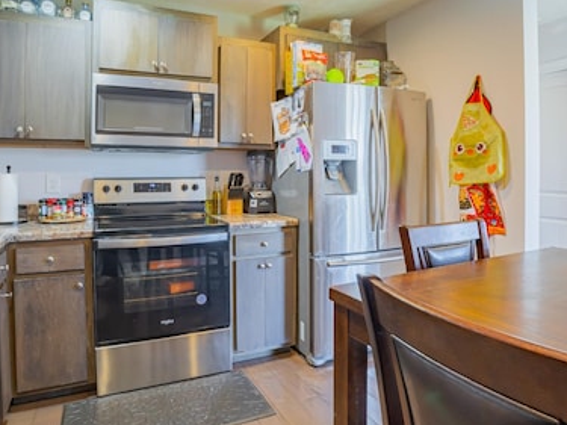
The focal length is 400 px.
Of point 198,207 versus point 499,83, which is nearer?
point 499,83

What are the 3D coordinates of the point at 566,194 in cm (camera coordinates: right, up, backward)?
(223, 16, -317)

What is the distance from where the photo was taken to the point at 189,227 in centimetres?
228

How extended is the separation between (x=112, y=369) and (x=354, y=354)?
1575mm

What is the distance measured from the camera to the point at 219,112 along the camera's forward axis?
8.69 ft

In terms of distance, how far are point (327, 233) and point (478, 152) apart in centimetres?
104

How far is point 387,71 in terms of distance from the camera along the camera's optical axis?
2.90 metres

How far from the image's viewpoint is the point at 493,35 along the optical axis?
7.49ft

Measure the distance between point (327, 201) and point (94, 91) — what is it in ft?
5.04

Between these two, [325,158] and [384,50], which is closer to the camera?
[325,158]

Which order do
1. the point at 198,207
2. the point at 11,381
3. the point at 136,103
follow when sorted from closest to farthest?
the point at 11,381 < the point at 136,103 < the point at 198,207

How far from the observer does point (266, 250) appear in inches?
99.6

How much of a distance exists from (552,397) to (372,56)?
3.00 metres

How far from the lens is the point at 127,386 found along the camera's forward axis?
2216mm

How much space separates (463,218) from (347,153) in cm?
84

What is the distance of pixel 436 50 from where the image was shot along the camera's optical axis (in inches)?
105

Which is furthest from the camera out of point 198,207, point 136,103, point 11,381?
point 198,207

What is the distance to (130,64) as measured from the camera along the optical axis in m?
2.34

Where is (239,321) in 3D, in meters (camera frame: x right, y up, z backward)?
(-0.27, -0.65, -2.50)

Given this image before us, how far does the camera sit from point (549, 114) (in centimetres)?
321

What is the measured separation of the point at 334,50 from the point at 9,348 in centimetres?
268

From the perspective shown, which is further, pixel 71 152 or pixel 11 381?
pixel 71 152

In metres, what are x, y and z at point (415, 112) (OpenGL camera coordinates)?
(0.90, 0.69, -2.68)
